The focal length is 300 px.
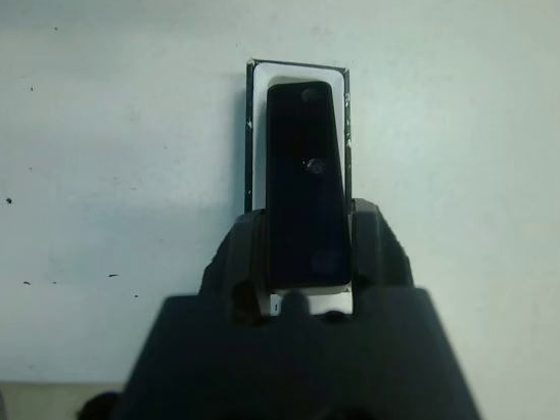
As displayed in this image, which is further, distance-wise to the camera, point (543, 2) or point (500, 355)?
point (543, 2)

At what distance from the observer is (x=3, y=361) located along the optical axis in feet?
0.443

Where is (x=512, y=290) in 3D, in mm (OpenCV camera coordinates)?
(128, 45, 156)

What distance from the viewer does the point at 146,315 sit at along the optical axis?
142mm

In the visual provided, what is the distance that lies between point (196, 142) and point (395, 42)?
0.409ft

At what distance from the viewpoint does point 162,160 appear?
153 millimetres

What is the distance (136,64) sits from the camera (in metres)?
0.159

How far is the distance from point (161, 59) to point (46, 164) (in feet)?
0.241

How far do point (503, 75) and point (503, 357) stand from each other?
0.163 m

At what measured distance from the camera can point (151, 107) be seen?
15.6 centimetres

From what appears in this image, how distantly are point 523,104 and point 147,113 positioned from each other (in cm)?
21.2

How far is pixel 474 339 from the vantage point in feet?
0.495

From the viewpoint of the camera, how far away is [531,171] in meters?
0.167

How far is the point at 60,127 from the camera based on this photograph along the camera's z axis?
0.151m

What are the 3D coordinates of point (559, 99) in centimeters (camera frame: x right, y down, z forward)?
(17.3, -6.9, 17.5)

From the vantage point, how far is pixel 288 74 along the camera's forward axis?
0.143 meters

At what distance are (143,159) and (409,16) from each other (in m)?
0.167

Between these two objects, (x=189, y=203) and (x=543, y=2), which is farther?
(x=543, y=2)

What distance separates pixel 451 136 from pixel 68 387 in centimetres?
22.5

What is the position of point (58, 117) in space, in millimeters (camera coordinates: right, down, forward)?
(-104, -44, 152)
